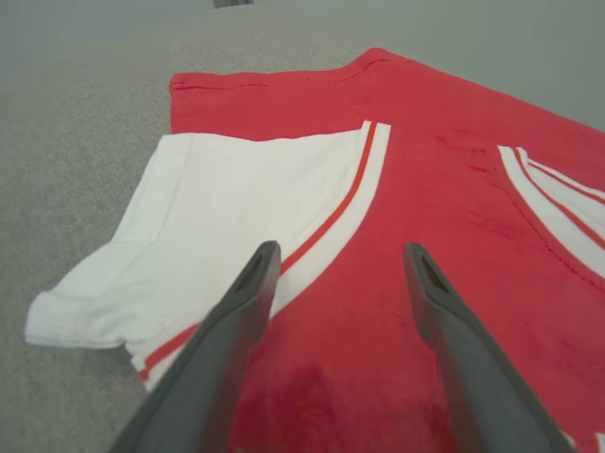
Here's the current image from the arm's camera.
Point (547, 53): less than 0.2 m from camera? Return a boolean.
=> false
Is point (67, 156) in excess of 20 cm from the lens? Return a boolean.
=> true
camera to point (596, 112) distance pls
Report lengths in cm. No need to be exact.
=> 39 cm
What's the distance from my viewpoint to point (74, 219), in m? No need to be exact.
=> 0.20 m
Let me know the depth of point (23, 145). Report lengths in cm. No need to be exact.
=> 25 cm
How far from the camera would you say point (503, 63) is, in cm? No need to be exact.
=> 45 cm
